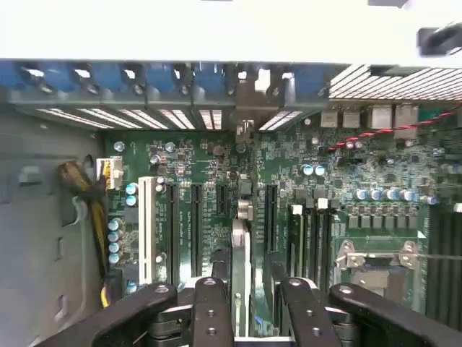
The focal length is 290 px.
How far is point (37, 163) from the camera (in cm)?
15.7
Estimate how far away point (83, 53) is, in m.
0.085
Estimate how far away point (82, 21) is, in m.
0.083
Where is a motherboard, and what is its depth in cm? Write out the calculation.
Location: (330, 195)
Opposite edges: (109, 240), (429, 213)
Size in pixels = √((429 - 109)² + (240 - 213)²) = 321 px
Real size ≈ 27.3 cm
Depth = focal length · real size / size in pixels = 290 · 27.3 / 321 = 24.7 cm
